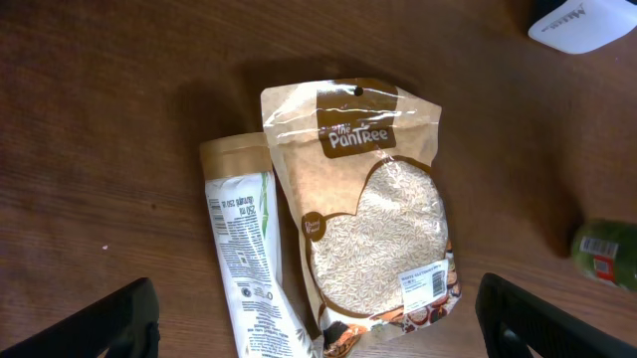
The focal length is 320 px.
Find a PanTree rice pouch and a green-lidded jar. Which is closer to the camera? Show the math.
PanTree rice pouch: pixel (350, 128), depth ≈ 27.3 cm
Green-lidded jar: pixel (604, 243), depth ≈ 31.8 cm
Comparison: 27.3 < 31.8
Answer: PanTree rice pouch
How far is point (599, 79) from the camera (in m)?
0.39
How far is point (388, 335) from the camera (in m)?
0.28
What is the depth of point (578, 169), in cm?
37.7
